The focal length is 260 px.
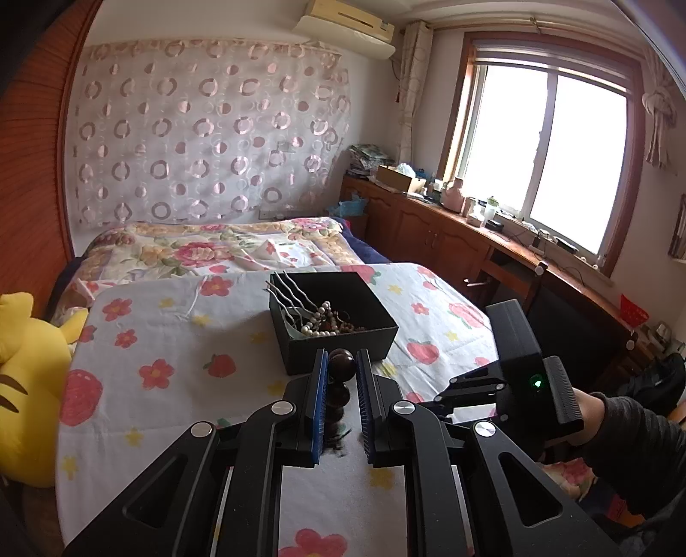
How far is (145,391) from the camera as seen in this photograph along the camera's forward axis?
20.6 cm

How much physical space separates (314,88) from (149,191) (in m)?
1.510

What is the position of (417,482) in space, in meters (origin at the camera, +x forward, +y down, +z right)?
(0.049, 0.045, 0.018)

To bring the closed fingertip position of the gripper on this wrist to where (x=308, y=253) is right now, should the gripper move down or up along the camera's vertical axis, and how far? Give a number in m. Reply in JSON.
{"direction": "up", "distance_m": 0.213}

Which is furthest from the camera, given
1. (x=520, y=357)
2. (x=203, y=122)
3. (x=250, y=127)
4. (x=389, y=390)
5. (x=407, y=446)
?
(x=250, y=127)

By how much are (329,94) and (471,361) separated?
223.9 cm

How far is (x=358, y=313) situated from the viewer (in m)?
0.375

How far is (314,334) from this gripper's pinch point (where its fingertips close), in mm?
164

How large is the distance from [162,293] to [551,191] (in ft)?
6.556

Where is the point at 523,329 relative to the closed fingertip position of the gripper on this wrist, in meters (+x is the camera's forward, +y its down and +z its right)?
(0.016, -0.009, 0.123)

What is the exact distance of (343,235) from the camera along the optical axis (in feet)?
4.654

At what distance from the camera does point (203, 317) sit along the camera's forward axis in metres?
0.322

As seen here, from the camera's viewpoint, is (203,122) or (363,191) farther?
(363,191)

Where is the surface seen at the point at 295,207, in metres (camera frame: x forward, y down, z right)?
(2.171, -0.731, -0.405)

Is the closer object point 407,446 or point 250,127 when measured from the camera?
point 407,446

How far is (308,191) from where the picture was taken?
2.150 metres

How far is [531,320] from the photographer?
2.413 feet

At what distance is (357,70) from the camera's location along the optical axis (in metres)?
1.695

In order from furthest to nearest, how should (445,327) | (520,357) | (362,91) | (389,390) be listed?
(362,91), (445,327), (520,357), (389,390)

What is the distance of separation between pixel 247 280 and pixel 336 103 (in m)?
2.103

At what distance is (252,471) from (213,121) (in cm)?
210.2

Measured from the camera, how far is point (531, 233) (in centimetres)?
130.0

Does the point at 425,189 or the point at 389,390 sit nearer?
the point at 389,390

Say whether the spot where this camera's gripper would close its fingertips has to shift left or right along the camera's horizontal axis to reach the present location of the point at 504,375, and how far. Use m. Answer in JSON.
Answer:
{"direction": "right", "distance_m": 0.100}

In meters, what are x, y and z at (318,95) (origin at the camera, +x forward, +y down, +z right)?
(1.701, -1.592, -0.189)

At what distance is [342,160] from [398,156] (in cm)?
50.3

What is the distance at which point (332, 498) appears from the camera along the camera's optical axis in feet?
0.560
